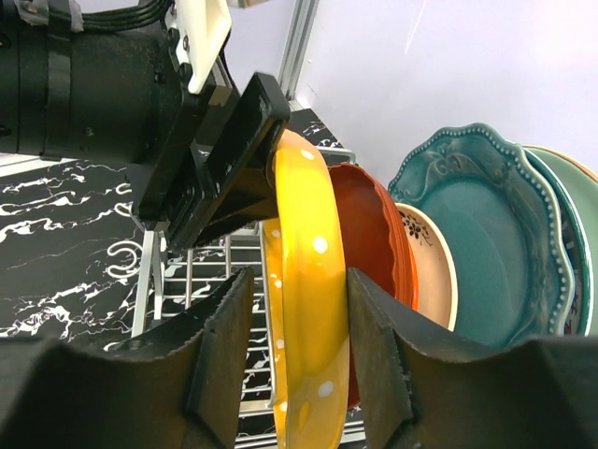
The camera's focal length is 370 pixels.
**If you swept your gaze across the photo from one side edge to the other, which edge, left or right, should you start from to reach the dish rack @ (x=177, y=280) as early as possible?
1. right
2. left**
2.

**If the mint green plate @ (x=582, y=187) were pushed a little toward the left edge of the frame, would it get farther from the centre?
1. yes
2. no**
2.

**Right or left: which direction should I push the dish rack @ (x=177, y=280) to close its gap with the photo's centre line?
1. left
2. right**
2.

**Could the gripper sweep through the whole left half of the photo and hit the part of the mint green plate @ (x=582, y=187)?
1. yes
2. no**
2.

